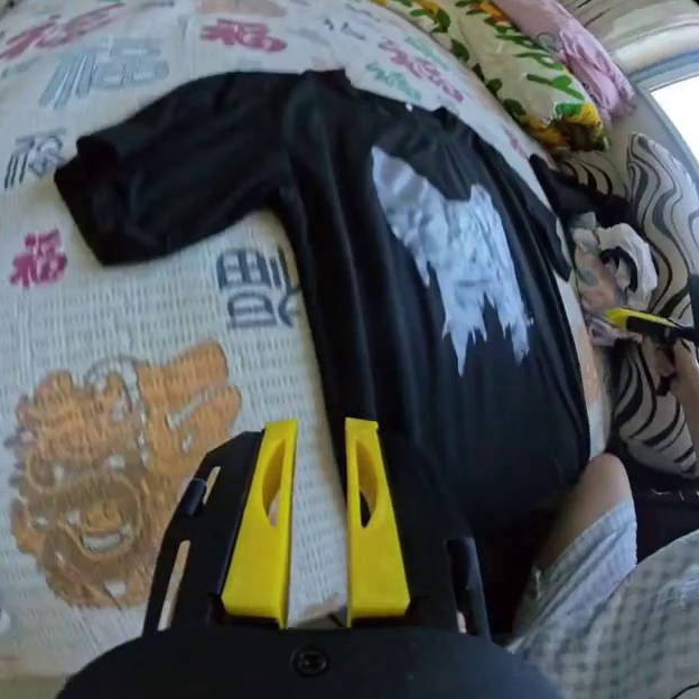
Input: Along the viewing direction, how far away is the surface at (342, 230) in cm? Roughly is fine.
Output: I'd say 26 cm.
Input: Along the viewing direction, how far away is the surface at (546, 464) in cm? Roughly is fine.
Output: I'd say 40 cm.
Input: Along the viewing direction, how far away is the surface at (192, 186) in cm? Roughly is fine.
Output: I'd say 22 cm.
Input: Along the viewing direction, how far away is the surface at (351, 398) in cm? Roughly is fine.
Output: I'd say 24 cm.
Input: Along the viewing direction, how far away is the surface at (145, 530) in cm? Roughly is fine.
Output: I'd say 15 cm.
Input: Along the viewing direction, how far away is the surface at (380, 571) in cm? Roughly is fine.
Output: I'd say 6 cm.
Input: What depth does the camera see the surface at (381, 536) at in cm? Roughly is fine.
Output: The surface at (381, 536) sits about 7 cm away.
